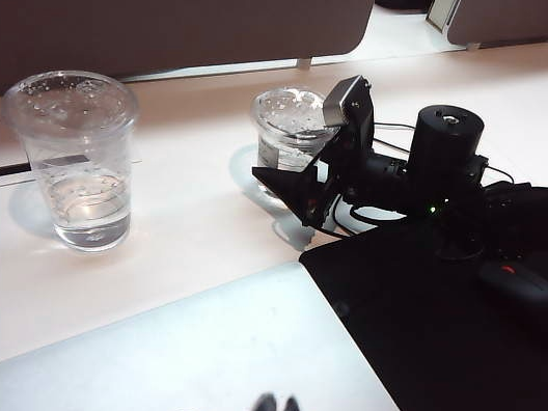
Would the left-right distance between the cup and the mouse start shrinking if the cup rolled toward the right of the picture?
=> yes
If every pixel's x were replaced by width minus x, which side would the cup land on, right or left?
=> right
